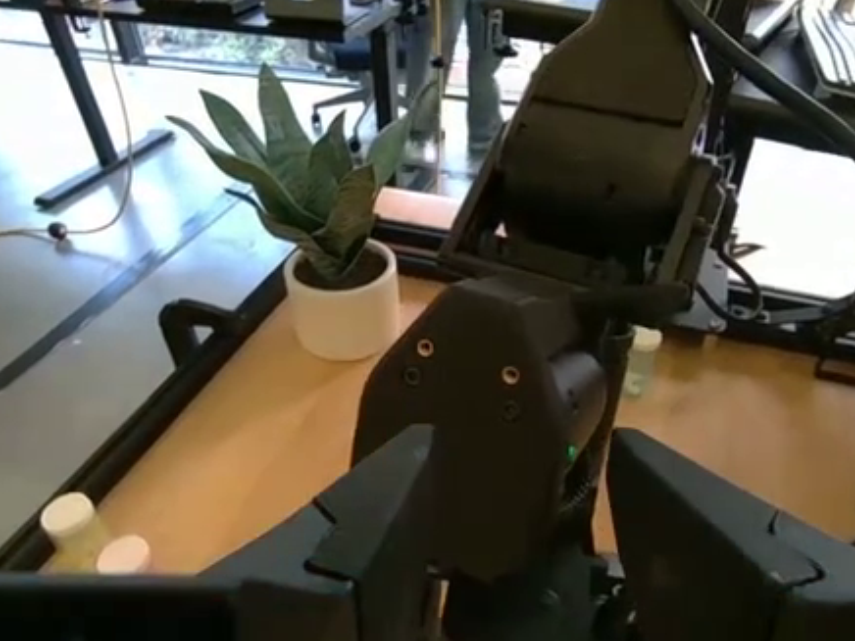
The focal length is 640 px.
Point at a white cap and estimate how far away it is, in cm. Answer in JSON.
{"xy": [128, 551], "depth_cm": 36.3}
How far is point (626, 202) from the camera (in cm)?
20.9
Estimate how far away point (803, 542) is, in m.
0.066
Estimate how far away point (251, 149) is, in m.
0.497
